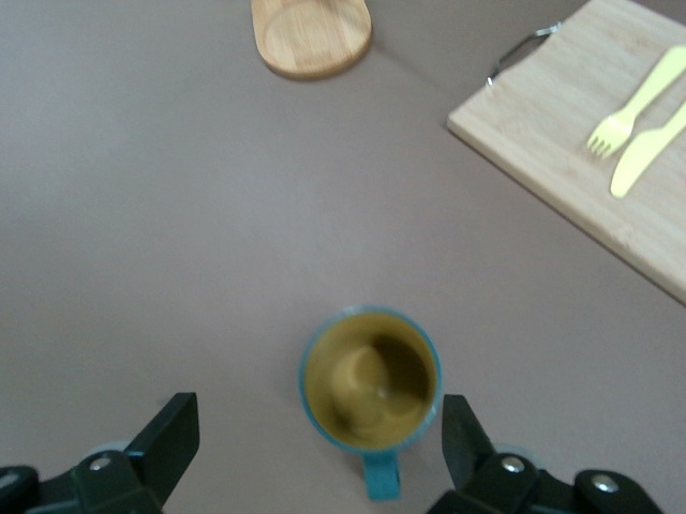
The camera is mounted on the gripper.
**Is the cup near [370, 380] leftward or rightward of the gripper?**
right

